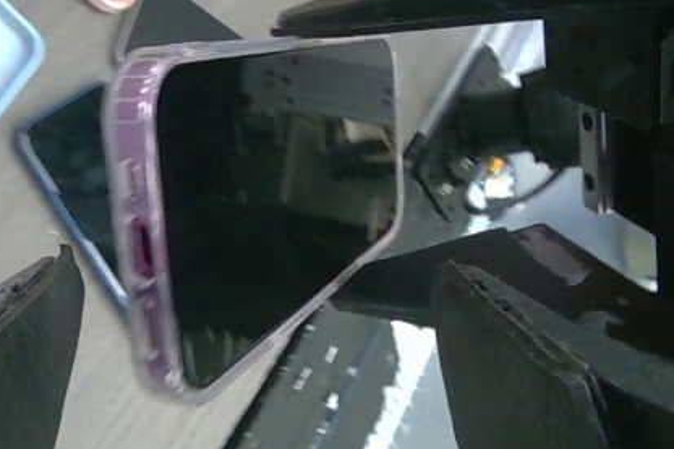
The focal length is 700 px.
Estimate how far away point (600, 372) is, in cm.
8.3
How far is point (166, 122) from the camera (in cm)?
13.1
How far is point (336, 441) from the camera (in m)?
0.511
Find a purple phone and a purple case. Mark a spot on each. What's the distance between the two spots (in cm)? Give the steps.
Purple phone: pixel (251, 136), depth ≈ 15.9 cm
Purple case: pixel (133, 88), depth ≈ 12.7 cm
Difference in the image plane ≈ 2.2 cm
Depth difference = 15.9 - 12.7 = 3.2 cm
Distance = sqrt(difference in the image plane^2 + depth difference^2) = sqrt(2.2^2 + 3.2^2) = 3.9 cm
